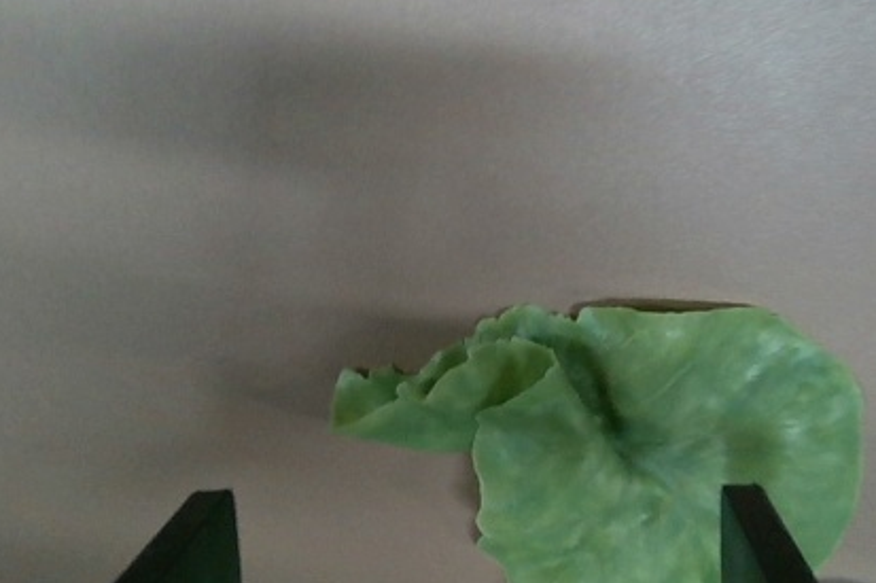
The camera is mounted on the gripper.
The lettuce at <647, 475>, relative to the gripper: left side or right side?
right

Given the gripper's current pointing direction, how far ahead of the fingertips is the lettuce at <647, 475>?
6.1 centimeters

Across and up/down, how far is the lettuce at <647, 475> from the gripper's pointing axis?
4.3 centimeters right, 2.4 centimeters down

